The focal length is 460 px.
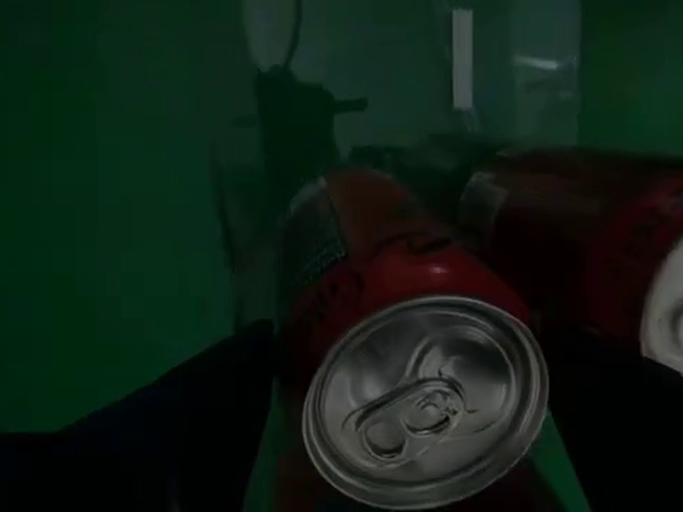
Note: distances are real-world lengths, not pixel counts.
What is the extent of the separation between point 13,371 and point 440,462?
22.7 centimetres

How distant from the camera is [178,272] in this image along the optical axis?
0.228 metres

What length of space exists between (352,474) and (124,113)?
0.597ft

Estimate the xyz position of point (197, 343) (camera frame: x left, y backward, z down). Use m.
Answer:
(0.074, -0.240, 0.045)

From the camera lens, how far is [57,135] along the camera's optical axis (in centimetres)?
20.6

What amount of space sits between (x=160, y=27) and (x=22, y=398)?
195 millimetres

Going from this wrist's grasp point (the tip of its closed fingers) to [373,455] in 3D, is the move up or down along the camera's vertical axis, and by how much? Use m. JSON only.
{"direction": "down", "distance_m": 0.025}

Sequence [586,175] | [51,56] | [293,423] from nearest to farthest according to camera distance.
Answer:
[293,423]
[586,175]
[51,56]

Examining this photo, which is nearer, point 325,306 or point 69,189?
point 325,306

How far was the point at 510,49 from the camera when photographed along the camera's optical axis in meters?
0.216

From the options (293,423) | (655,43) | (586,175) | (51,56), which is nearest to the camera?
(293,423)

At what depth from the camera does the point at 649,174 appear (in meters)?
0.129

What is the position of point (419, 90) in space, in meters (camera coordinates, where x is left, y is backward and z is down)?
(-0.036, -0.217, -0.078)

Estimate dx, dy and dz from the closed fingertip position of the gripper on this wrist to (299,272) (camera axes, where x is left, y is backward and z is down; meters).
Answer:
(0.024, -0.012, -0.015)

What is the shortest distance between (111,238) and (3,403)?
0.106 m

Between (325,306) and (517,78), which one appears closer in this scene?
(325,306)

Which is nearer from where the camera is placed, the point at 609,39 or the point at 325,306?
the point at 325,306

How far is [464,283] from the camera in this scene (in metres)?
0.099

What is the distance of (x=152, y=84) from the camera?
0.205 meters

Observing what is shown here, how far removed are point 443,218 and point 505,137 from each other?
0.050m

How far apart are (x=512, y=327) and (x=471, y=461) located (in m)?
0.033

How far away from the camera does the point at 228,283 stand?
0.763 feet

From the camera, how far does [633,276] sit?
0.383ft

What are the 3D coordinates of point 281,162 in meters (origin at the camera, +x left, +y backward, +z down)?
(0.028, -0.219, -0.044)

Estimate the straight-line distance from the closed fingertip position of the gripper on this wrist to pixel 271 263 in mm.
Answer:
133

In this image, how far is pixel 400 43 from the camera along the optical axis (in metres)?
0.210

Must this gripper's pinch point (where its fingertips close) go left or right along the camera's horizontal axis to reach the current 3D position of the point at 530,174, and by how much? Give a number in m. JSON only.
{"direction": "right", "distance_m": 0.059}
